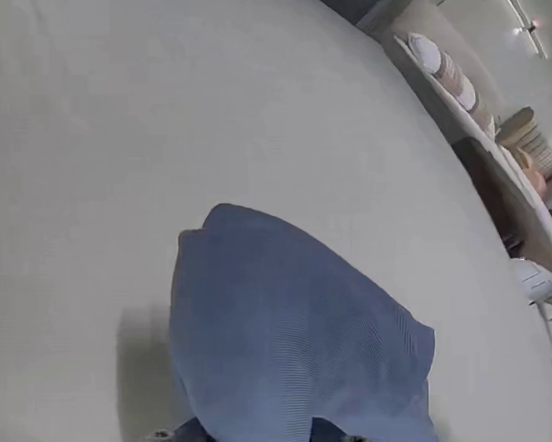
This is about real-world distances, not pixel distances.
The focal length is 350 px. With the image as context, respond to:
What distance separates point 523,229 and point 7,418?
1.945 m

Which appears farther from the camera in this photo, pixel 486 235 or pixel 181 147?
pixel 486 235

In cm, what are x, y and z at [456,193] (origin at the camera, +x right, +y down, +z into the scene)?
(39.0, -7.0, 71.4)

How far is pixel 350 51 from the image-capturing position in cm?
85.3

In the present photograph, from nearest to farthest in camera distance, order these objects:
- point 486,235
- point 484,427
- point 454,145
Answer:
point 484,427 < point 486,235 < point 454,145

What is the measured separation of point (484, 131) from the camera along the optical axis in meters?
3.032

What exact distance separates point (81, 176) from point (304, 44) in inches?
22.24

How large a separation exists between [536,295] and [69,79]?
333.7cm

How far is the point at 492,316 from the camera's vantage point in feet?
1.620

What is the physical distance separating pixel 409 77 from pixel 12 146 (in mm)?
2643

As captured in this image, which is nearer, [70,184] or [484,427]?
[70,184]

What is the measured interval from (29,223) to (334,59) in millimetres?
682

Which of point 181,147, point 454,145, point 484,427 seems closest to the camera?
point 181,147

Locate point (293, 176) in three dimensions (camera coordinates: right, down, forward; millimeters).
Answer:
(16, -42, 334)

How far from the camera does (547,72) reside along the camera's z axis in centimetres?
319.0

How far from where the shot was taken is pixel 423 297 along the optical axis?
1.201ft

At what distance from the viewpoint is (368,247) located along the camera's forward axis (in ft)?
1.139

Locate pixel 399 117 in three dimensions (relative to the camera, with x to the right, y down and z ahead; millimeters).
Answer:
(271, -236, 746)

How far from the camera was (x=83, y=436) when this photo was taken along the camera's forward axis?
0.392 feet

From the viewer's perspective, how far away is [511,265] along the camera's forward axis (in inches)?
30.21

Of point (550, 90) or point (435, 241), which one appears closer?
point (435, 241)

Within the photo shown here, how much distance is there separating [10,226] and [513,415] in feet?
1.967

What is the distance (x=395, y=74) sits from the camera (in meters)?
1.097
